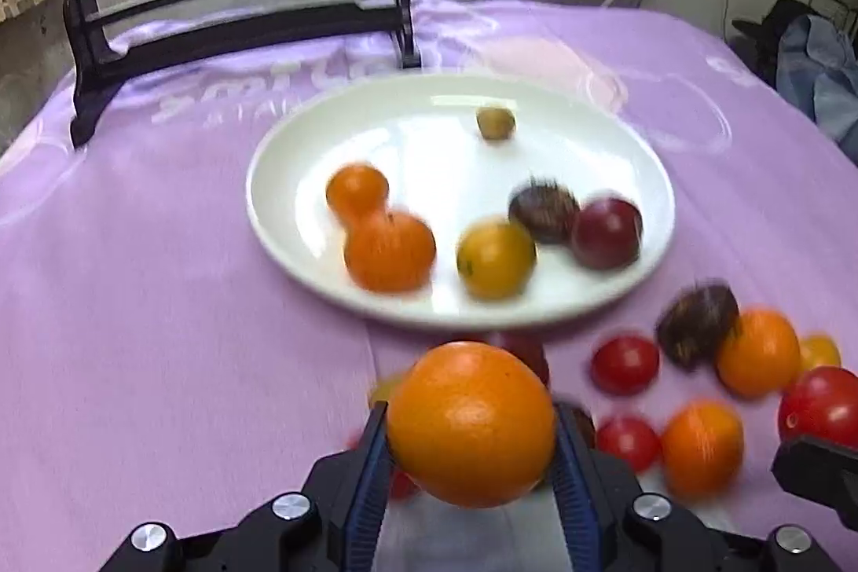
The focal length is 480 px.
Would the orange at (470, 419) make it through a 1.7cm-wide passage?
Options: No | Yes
No
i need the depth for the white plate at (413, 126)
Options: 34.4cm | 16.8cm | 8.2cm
34.4cm
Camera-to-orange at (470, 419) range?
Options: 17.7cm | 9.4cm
9.4cm
